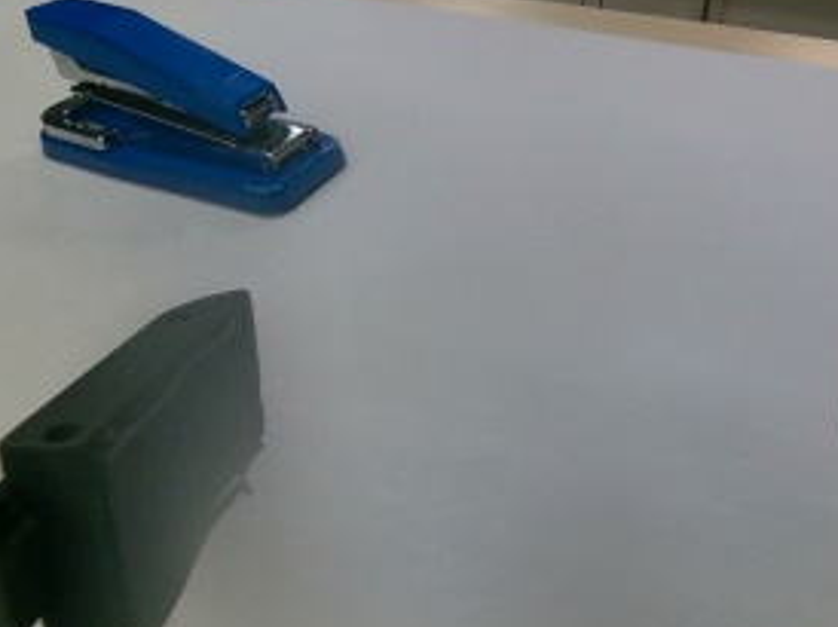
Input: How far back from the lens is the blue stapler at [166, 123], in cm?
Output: 26.4
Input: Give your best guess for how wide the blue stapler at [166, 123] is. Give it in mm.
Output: 57
